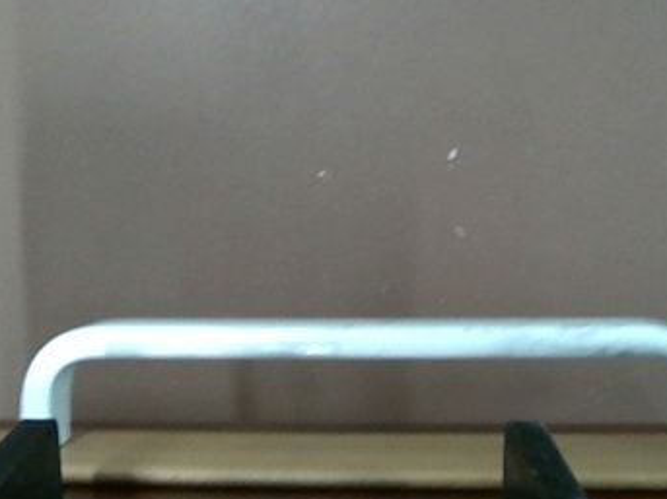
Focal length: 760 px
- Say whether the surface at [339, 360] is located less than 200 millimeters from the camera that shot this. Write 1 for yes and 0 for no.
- 0
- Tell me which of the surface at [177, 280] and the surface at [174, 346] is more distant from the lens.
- The surface at [177, 280]
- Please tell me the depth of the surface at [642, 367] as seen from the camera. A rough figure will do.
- 324 millimeters
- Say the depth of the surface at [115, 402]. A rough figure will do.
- 339 millimeters
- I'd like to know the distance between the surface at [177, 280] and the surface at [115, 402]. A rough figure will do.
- 62 millimeters
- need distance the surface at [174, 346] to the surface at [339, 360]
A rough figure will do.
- 121 millimeters
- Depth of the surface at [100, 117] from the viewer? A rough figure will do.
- 322 millimeters
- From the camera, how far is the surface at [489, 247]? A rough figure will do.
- 321 millimeters
